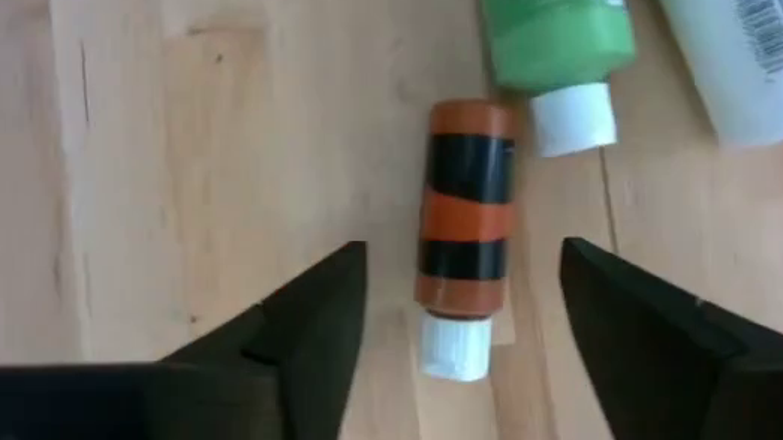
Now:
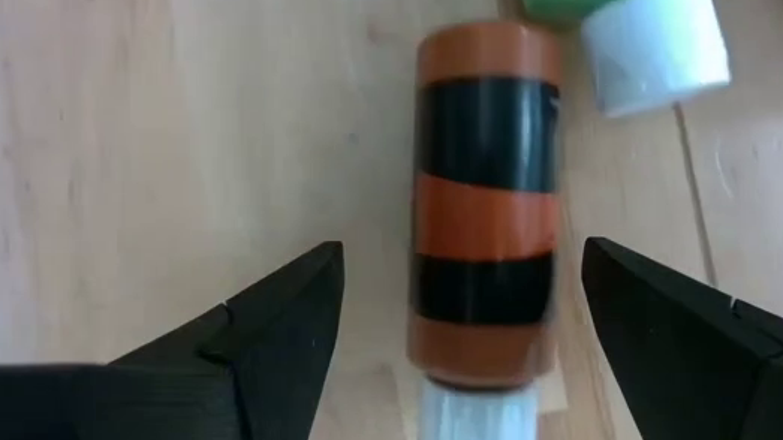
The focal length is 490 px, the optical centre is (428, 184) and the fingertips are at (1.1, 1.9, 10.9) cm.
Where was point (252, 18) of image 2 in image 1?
[323, 80]
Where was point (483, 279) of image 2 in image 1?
[461, 253]
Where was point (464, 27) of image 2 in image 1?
[456, 104]
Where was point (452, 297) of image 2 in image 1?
[442, 262]
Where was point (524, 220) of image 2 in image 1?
[489, 219]
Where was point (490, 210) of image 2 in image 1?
[469, 213]
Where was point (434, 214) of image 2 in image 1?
[434, 214]
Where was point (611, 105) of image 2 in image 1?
[546, 151]
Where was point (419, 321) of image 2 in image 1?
[422, 276]
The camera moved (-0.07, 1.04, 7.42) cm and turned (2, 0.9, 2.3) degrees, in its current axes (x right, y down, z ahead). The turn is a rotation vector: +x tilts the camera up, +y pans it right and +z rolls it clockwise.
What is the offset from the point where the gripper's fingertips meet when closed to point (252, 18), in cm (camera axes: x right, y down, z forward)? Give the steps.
Match in image 1: (323, 80)
Lens distortion: small
Corrected for the turn = (323, 80) rotated by (-2, -0.9, -2.3) degrees = (312, 102)
Disparity in y = 102 − 18 = 84 px
Pixels from centre = 102 − 184 = -82 px
Depth = (focal length × move down − pixels from centre × move ahead) ÷ disparity = (490 × 1.04 − (-82) × 7.42) ÷ 84 = (509.6 − (-608.44)) ÷ 84 = 1118.04 ÷ 84 = 13.3 cm
Right of the camera = (x − centre x) × depth ÷ focal length = (252 − 428) × 13.3 ÷ 490 = -4.8 cm
Down from the camera = (y − centre y) × depth ÷ focal length = (18 − 184) × 13.3 ÷ 490 = -4.5 cm
Offset = (right, down, depth) − fingertips = (-4.8, -4.5, 13.3) − (1.1, 1.9, 10.9) = (-5.9, -6.4, 2.4) cm
Between the fingers? no
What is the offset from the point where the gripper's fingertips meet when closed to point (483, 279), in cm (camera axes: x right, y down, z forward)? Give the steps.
Match in image 1: (461, 253)
Lens distortion: small
Corrected for the turn = (461, 253) rotated by (-2, -0.9, -2.3) degrees = (457, 269)
Disparity in x = 457 − 483 = -26 px
Pixels from centre = 457 − 428 = 29 px
Depth = (focal length × move right − pixels from centre × move ahead) ÷ disparity = (490 × (-0.07) − 29 × 7.42) ÷ (-26) = (-34.3 − 215.18) ÷ (-26) = -249.48 ÷ (-26) = 9.6 cm
Right of the camera = (x − centre x) × depth ÷ focal length = (483 − 428) × 9.6 ÷ 490 = 1.1 cm
Down from the camera = (y − centre y) × depth ÷ focal length = (279 − 184) × 9.6 ÷ 490 = 1.9 cm
Offset = (right, down, depth) − fingertips = (1.1, 1.9, 9.6) − (1.1, 1.9, 10.9) = (0.0, 0.0, -1.3) cm
Between the fingers? yes
